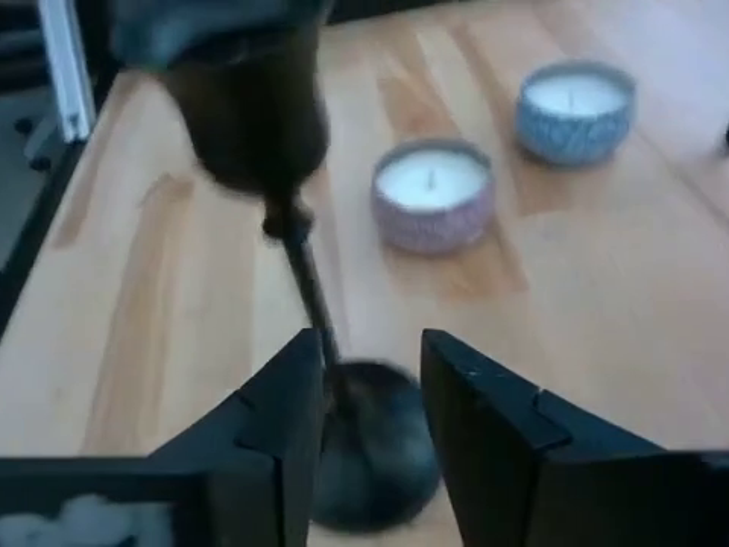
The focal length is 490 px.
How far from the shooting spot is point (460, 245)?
253 mm

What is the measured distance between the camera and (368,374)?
20.2cm

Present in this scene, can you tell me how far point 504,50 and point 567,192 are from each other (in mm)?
168

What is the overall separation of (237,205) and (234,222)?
0.61 inches

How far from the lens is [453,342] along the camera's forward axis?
99 mm

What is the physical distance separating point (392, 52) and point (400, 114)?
0.095 meters

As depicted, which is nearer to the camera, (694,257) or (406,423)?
(406,423)

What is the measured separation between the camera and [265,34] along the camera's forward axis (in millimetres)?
65

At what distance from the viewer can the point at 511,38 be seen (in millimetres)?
397

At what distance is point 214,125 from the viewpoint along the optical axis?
0.072 m

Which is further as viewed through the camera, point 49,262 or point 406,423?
point 49,262

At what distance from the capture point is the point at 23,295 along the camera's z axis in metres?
0.275

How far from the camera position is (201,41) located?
2.54 inches

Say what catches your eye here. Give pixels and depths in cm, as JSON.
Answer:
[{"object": "small cup", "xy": [255, 105], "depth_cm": 7.0}]

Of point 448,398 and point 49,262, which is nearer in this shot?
point 448,398

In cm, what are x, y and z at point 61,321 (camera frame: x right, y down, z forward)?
(-16.5, 2.6, 25.8)

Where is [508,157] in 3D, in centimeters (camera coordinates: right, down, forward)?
(8.6, -7.0, 30.2)

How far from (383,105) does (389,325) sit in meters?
0.191
